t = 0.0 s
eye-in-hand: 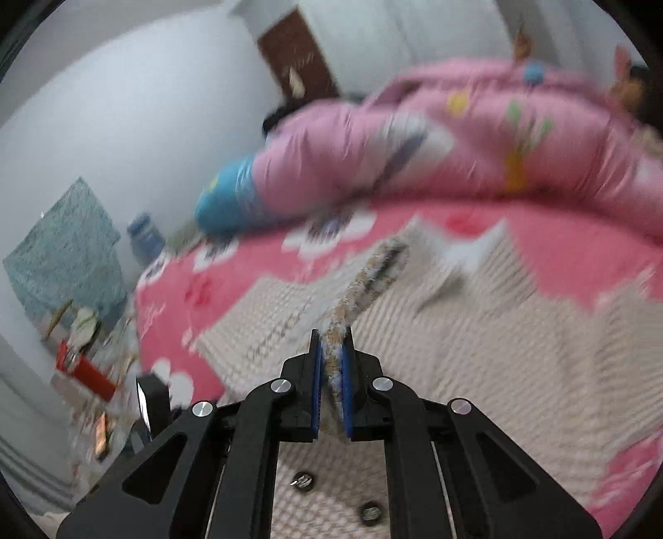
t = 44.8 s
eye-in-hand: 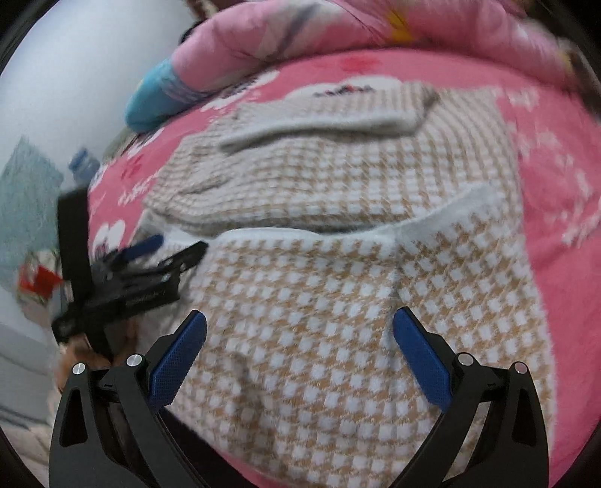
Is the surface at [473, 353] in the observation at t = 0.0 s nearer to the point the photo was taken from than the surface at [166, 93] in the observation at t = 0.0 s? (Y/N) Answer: Y
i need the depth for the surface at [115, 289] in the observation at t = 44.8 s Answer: 4.9 inches
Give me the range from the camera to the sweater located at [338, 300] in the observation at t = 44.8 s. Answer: 5.1 inches
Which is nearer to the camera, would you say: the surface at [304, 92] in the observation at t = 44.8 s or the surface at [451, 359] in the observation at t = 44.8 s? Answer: The surface at [451, 359] in the observation at t = 44.8 s
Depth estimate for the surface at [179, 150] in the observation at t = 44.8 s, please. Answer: 11.5 inches
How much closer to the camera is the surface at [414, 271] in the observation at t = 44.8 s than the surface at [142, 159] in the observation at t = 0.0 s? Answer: 60.4 inches
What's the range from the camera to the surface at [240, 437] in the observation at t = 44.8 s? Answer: 3.9 inches
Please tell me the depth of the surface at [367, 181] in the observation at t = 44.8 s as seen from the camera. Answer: 6.1 inches
